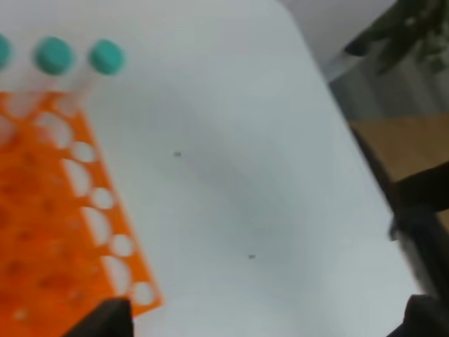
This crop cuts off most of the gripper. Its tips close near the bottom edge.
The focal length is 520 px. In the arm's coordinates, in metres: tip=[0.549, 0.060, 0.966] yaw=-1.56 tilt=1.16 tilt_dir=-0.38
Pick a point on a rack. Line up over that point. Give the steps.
Rack: at (36, 213)
Going straight down, the gripper lands: below the picture
Offset right in the picture: about -0.004 m
Offset up in the picture: about 0.137 m
Picture right, in the arm's axes = (cos(yaw), sin(yaw)) = (cos(-1.56), sin(-1.56)) = (0.011, -1.000)
Picture up, in the arm's axes = (-sin(yaw), cos(yaw)) = (1.000, 0.011)
Move = offset right * picture right + offset up * picture up = -0.004 * (0.011, -1.000) + 0.137 * (1.000, 0.011) = (0.137, 0.006) m
Goal = tip + move = (0.549, 0.060) + (0.137, 0.006) = (0.686, 0.066) m
Length of the move = sqrt(0.137^2 + 0.006^2) = 0.137 m
Lined up before the move (within 0.02 m)? 0.137 >= 0.02, so no
